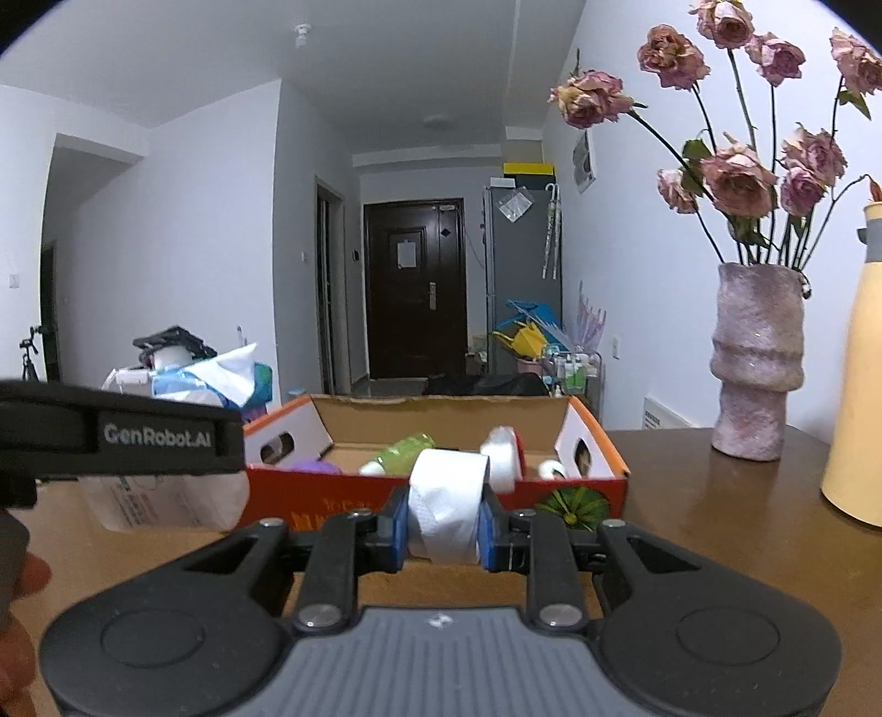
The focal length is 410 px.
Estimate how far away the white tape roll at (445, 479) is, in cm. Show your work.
Physical size ≈ 3.8 cm
Edge pixels: (437, 563), (452, 451)
Size in the image = √((452 - 437)² + (563 - 451)²) = 113 px
Distance = focal length · physical size / size in the image = 410 · 3.8 / 113 = 13.8 cm
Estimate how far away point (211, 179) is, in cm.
237.4
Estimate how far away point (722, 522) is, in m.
0.293
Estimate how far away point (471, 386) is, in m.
1.574
